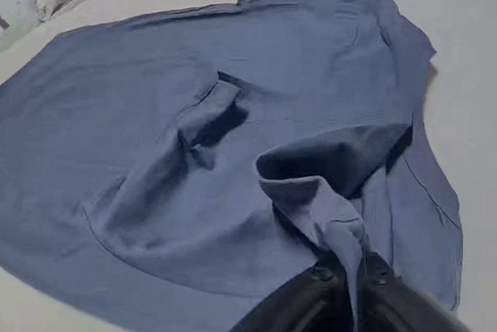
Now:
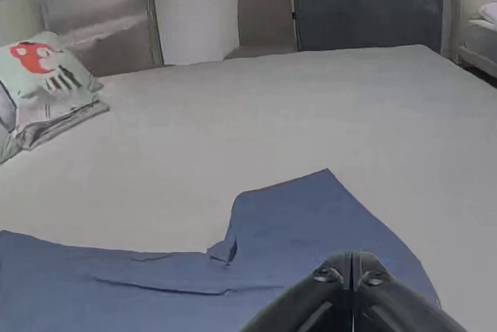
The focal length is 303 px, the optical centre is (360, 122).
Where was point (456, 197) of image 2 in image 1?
[448, 13]
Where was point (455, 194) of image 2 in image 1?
[447, 12]
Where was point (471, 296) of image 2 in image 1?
[450, 67]
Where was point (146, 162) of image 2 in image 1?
out of view
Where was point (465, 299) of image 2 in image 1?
[444, 68]
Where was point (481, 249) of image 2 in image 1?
[465, 44]
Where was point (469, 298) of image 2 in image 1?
[448, 68]
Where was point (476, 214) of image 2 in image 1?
[466, 24]
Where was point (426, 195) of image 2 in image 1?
[419, 8]
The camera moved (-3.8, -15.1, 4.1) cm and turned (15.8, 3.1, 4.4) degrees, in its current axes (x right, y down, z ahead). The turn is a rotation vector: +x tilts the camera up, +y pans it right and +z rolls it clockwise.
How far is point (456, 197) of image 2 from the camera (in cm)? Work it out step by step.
Same point in image 1: (448, 13)
Lens distortion: too large to triangulate
Depth ≈ 39.9 cm
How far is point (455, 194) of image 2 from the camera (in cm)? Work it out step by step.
Same point in image 1: (447, 12)
Lens distortion: too large to triangulate
Depth ≈ 40.6 cm
